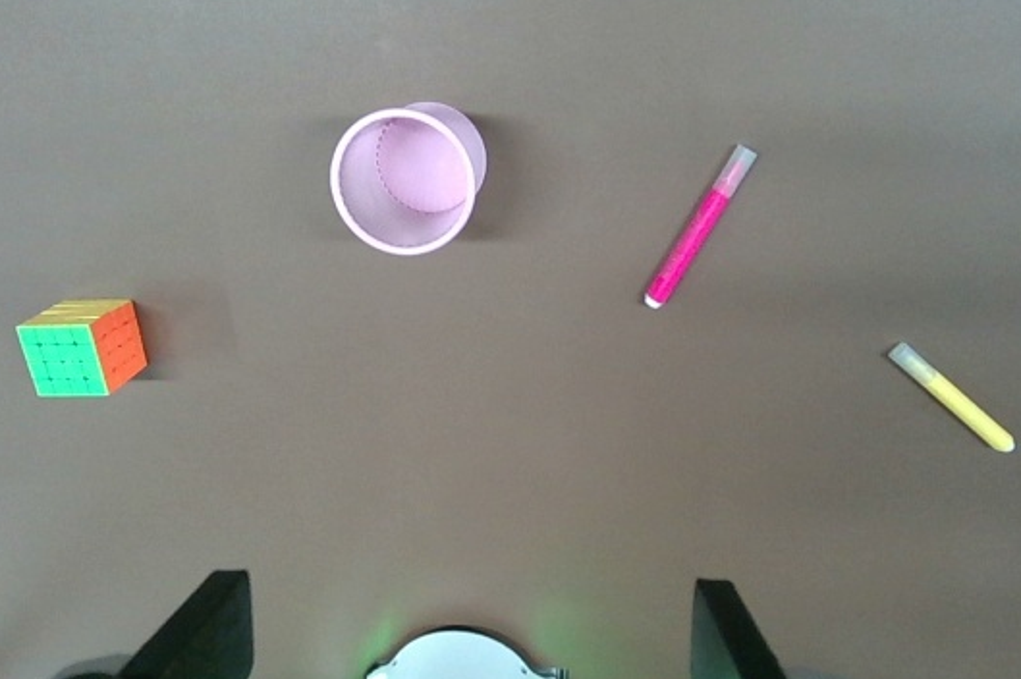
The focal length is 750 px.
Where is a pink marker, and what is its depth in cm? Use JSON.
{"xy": [699, 226], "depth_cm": 54.7}
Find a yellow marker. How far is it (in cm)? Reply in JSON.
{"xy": [950, 398], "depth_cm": 58.5}
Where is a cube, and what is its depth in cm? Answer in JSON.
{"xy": [83, 346], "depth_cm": 56.1}
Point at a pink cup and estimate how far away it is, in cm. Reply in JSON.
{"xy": [406, 178], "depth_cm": 55.0}
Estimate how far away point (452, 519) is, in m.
0.671
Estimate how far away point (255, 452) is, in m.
0.658
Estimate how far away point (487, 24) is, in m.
0.512
